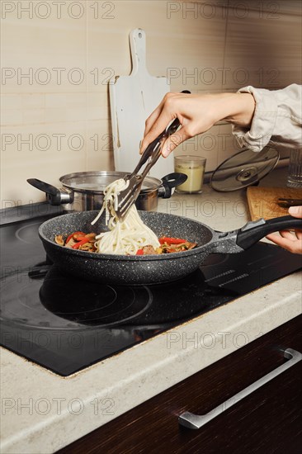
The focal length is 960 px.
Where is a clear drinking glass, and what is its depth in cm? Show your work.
Location: (191, 172)
Endpoints: (189, 155), (191, 193)
Size in the image = sqrt((191 - 189)^2 + (193 - 155)^2) = 38 px
Physical size: about 8.6 cm
Depth = focal length * physical size / size in the image = 960 * 8.6 / 38 = 217.3 cm
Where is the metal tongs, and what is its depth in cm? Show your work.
Location: (139, 178)
Endpoints: (116, 216), (176, 118)
Size in the image = sqrt((176 - 116)^2 + (216 - 118)^2) = 115 px
Physical size: about 19.2 cm
Depth = focal length * physical size / size in the image = 960 * 19.2 / 115 = 160.3 cm
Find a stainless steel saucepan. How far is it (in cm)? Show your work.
Location: (95, 186)
Endpoints: (30, 184), (186, 179)
Size in the image = sqrt((186 - 30)^2 + (184 - 179)^2) = 156 px
Physical size: about 29.3 cm
Depth = focal length * physical size / size in the image = 960 * 29.3 / 156 = 180.3 cm
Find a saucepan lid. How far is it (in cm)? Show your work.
Location: (243, 169)
Endpoints: (211, 185), (278, 153)
Size in the image = sqrt((278 - 211)^2 + (185 - 153)^2) = 74 px
Physical size: about 17.2 cm
Depth = focal length * physical size / size in the image = 960 * 17.2 / 74 = 223.1 cm
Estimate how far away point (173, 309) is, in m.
1.446
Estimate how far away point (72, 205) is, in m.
1.767
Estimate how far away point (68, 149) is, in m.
1.961
